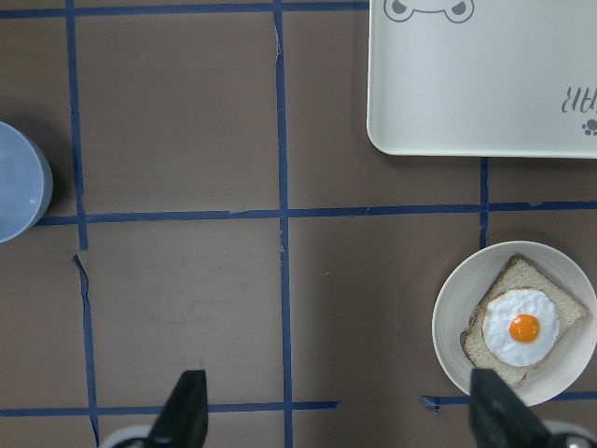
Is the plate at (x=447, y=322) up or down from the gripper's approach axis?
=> For pointing at the plate at (x=447, y=322), the required vertical shift in the gripper frame is down.
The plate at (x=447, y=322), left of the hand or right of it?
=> The plate at (x=447, y=322) is positioned to the gripper's right.
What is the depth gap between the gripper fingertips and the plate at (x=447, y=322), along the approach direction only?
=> Depth-wise, along the approach, the plate at (x=447, y=322) lies in front of the fingers by 35.2 cm.
